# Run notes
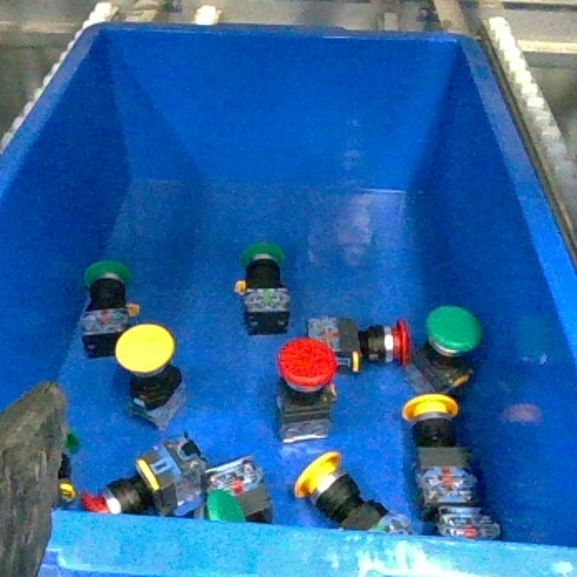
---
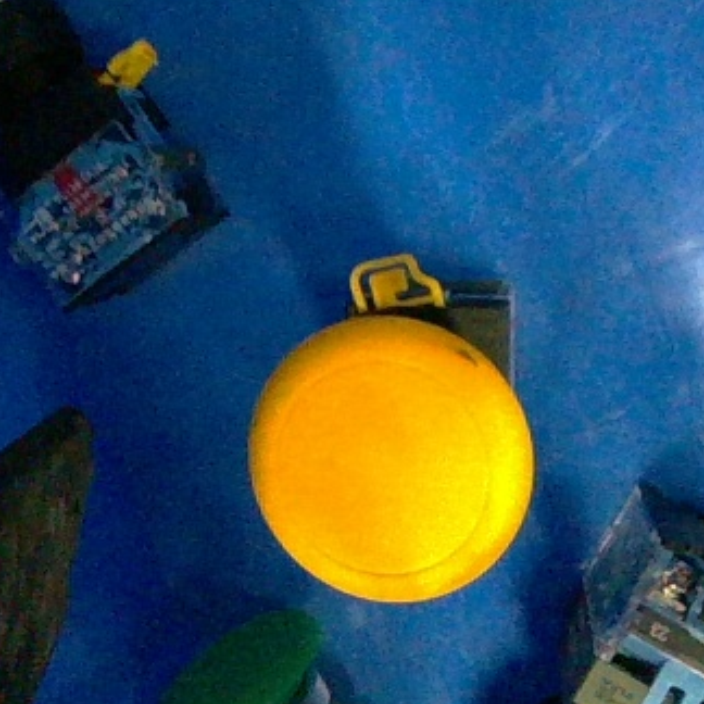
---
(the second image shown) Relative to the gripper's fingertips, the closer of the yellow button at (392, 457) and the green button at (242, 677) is the yellow button.
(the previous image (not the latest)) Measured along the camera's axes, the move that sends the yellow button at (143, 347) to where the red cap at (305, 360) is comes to 4.3 inches right, 0.3 inches down and 0.6 inches back.
